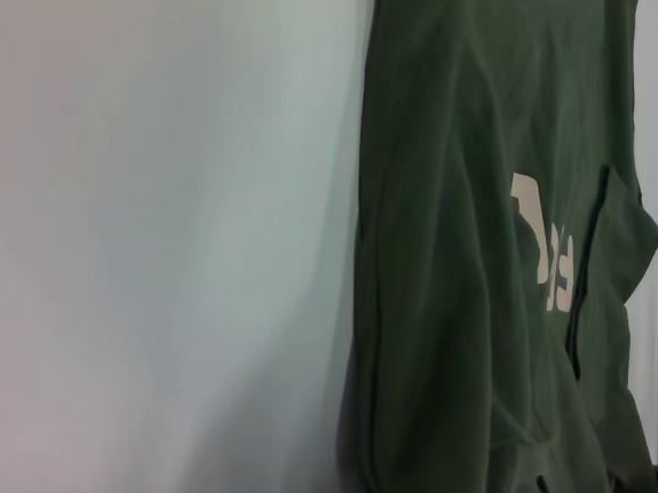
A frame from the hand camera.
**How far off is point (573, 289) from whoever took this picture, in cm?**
41.6 cm or so.

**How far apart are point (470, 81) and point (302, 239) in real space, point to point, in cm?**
9.5 cm

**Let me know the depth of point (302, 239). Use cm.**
I'd estimate 17.5 cm.

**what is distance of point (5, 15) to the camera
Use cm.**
Somewhere near 10.4 cm.

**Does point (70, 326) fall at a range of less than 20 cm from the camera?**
yep

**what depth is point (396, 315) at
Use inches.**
It's 7.9 in away.

